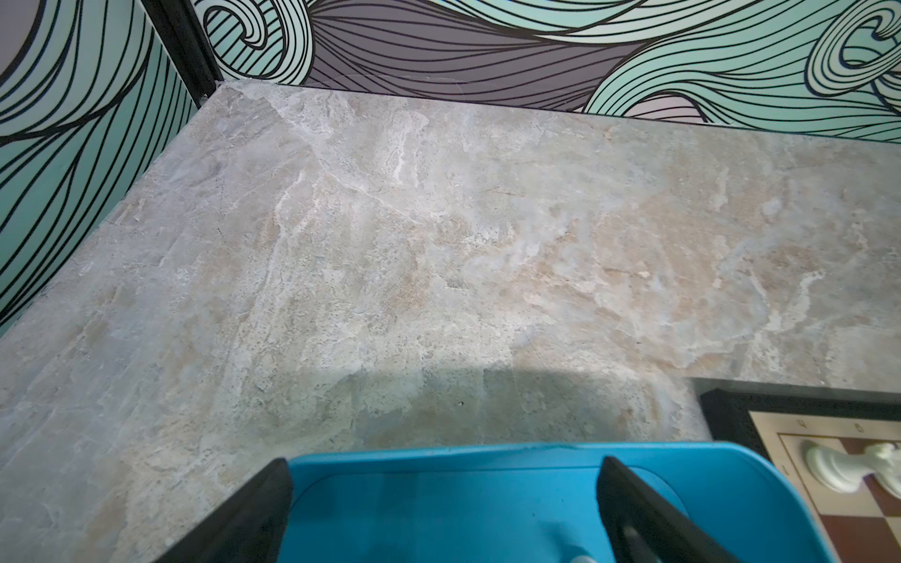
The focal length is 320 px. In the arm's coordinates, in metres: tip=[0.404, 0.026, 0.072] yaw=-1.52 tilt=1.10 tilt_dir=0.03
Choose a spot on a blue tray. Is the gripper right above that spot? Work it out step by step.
Blue tray: pixel (492, 503)
Going straight down, the gripper lands at: (434, 496)
Gap right in the picture ≈ 0.027 m
Gap up in the picture ≈ -0.002 m
Picture right, in the arm's axes = (cos(yaw), sin(yaw)) = (cos(-1.52), sin(-1.52)) = (0.051, -0.999)
Picture up, in the arm's axes = (-sin(yaw), cos(yaw)) = (0.999, 0.051)
Move = gap right × picture right + gap up × picture up = 0.027 × (0.051, -0.999) + (-0.002) × (0.999, 0.051) = (-0.001, -0.027) m
New position = tip + move = (0.404, 0.026) + (-0.001, -0.027) = (0.403, -0.001) m
Length of the move = √((-0.001)² + (-0.027)²) = 0.027 m
Lined up (within 0.02 m)? 0.027 ≥ 0.02, so no
